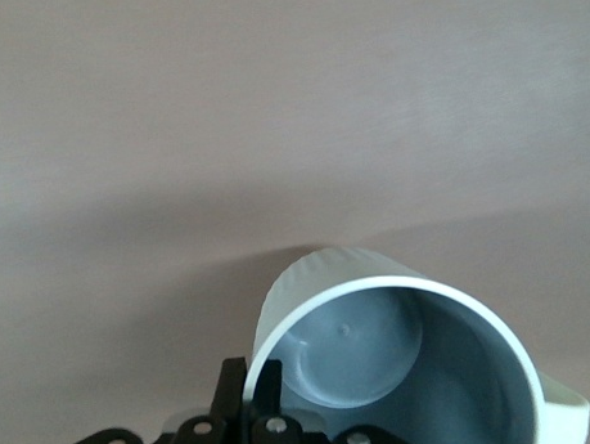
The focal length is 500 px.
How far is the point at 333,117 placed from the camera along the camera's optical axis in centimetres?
26.3

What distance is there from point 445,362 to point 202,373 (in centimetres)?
14.4

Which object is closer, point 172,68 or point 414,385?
point 414,385

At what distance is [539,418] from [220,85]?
0.21 metres

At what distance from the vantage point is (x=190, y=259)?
274 mm

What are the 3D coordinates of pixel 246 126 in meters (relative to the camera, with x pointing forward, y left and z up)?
(0.265, 0.026, 0.051)

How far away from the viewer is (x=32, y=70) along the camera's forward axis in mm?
265

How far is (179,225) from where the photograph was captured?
0.27 metres

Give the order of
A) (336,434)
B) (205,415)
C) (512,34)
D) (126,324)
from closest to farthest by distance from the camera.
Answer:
1. (205,415)
2. (336,434)
3. (512,34)
4. (126,324)

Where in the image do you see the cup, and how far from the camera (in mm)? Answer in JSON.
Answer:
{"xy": [410, 371], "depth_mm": 219}

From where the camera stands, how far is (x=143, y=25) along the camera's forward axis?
0.26 metres

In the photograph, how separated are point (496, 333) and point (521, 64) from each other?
176 mm

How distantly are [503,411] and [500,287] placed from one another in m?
0.13

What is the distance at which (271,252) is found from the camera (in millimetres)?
273

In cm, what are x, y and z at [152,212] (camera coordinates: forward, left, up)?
(27.2, 7.9, 0.5)

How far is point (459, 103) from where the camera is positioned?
261mm

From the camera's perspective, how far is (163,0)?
25.9cm

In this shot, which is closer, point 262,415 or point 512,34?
point 262,415
